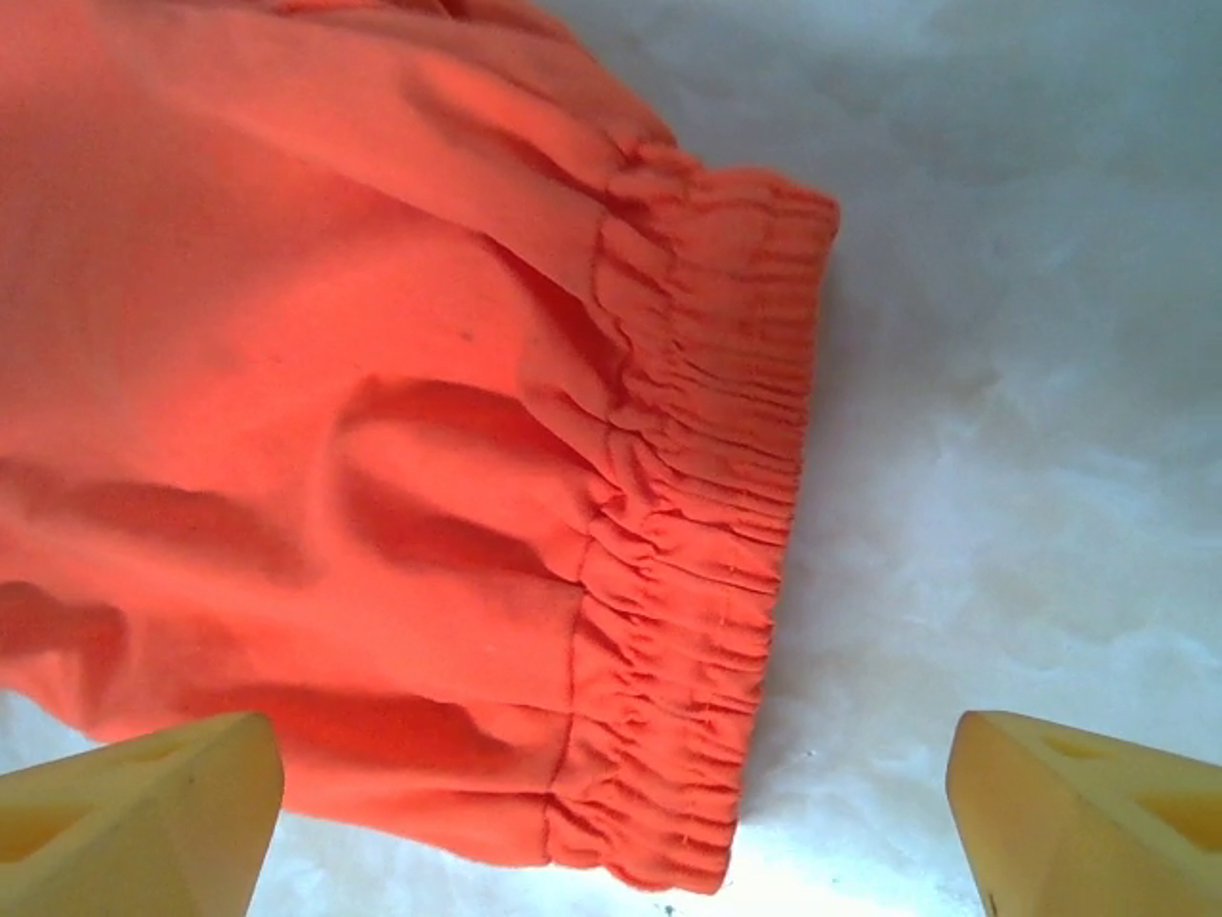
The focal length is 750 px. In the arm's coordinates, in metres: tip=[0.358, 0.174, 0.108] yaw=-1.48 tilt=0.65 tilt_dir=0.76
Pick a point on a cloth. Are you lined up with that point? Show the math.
Cloth: pixel (405, 367)
Where the gripper would land if lowered vertically: (747, 654)
Offset right in the picture ≈ -0.089 m
Offset up in the picture ≈ 0.065 m
Picture right, in the arm's axes = (cos(yaw), sin(yaw)) = (cos(-1.48), sin(-1.48)) = (0.091, -0.996)
Picture up, in the arm's axes = (-sin(yaw), cos(yaw)) = (0.996, 0.091)
Move = offset right * picture right + offset up * picture up = -0.089 * (0.091, -0.996) + 0.065 * (0.996, 0.091) = (0.057, 0.095) m
New position = tip + move = (0.358, 0.174) + (0.057, 0.095) = (0.415, 0.269) m
Length of the move = sqrt(0.057^2 + 0.095^2) = 0.111 m
Lined up (within 0.02 m)? 0.111 >= 0.02, so no
